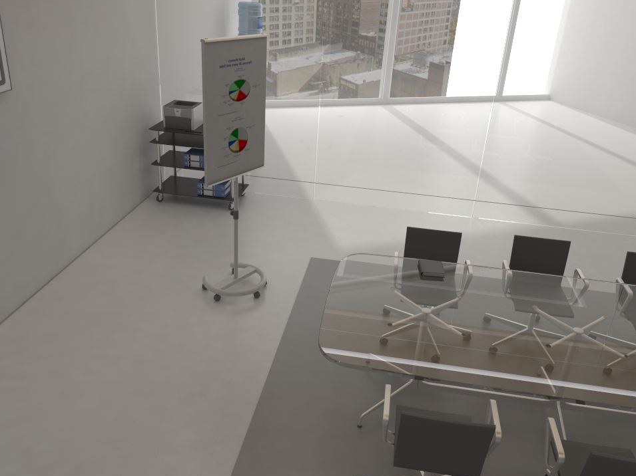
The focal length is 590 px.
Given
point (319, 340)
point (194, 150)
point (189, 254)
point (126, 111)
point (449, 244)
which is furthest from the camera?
point (194, 150)

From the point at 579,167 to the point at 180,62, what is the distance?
4588 mm

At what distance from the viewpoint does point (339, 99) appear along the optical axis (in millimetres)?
6575

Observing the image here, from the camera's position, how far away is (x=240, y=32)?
6438 millimetres

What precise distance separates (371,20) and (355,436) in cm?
435

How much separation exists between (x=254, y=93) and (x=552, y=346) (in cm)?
279

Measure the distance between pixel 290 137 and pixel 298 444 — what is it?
4.10 m

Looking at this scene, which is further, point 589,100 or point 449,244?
point 589,100

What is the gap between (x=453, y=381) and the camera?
3016 millimetres

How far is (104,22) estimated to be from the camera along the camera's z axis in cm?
545

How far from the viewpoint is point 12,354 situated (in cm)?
414

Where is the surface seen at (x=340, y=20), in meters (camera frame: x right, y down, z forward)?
(0.24, -2.30, 6.23)

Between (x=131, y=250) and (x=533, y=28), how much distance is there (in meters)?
4.57

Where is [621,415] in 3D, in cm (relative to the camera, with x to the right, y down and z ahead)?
(192, 113, 373)

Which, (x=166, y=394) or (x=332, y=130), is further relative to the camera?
(x=332, y=130)

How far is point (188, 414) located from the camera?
371cm

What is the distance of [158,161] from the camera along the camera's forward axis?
6573 mm

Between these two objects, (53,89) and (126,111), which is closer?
(53,89)

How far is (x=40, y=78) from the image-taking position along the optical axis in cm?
461

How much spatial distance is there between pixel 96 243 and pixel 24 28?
2119 millimetres

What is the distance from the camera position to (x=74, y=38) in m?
5.00

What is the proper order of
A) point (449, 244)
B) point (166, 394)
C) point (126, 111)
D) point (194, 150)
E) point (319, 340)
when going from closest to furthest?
point (319, 340) → point (166, 394) → point (449, 244) → point (126, 111) → point (194, 150)

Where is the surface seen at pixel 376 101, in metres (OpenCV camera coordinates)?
(0.65, -1.51, 6.52)
